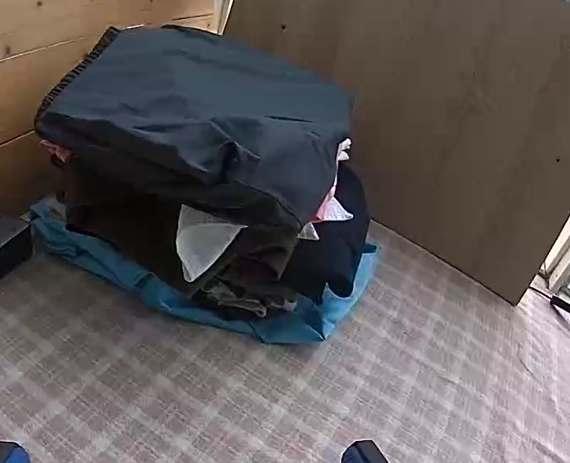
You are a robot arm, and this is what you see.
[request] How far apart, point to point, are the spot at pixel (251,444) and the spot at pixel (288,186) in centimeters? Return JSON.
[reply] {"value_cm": 21.5}
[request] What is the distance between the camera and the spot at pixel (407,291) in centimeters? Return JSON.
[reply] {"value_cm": 61.0}
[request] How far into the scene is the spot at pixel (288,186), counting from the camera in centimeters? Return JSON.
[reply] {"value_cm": 38.0}
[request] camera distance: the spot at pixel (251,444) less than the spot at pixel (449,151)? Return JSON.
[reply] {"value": true}
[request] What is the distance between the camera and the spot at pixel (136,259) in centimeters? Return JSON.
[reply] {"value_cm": 43.8}
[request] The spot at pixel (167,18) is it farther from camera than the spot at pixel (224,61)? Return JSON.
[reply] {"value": true}
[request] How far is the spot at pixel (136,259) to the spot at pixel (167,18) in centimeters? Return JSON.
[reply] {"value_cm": 41.5}
